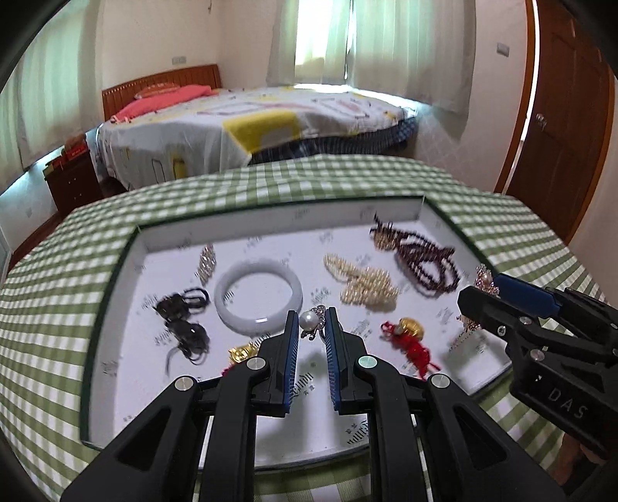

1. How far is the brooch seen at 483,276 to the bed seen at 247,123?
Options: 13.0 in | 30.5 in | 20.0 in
20.0 in
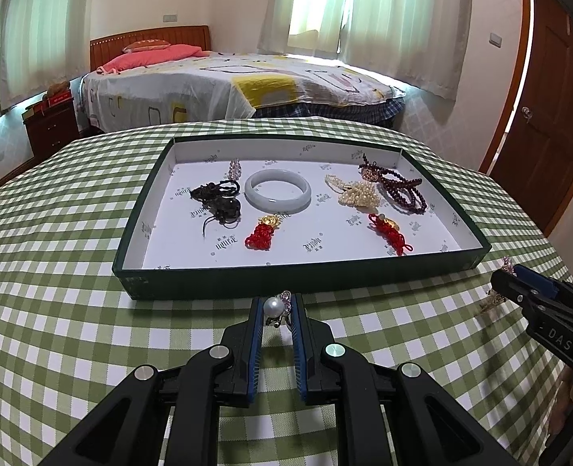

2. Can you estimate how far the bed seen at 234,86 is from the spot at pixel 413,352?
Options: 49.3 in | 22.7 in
22.7 in
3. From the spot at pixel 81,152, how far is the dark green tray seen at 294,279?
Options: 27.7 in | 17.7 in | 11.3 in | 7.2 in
17.7 in
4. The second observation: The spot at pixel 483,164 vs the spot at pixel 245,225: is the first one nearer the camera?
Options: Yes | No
No
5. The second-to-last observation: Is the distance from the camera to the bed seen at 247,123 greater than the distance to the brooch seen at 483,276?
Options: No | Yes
Yes
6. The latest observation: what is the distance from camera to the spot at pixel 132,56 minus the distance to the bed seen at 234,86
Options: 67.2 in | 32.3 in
32.3 in
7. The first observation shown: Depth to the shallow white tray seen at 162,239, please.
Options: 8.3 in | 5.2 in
8.3 in
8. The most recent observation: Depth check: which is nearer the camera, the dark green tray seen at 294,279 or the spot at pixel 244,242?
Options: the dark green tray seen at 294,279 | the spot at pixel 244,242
the dark green tray seen at 294,279
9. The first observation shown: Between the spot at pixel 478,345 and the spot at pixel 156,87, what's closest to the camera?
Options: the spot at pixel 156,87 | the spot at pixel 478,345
the spot at pixel 478,345
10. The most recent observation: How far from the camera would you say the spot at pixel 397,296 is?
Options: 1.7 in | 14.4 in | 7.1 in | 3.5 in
7.1 in
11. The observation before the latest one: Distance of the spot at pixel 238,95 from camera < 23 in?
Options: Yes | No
No
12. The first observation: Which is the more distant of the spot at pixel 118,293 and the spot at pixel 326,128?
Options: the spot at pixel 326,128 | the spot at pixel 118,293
the spot at pixel 326,128
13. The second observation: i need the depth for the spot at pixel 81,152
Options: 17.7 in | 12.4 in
12.4 in
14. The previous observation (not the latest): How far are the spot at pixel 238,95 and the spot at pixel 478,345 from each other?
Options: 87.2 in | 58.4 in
58.4 in
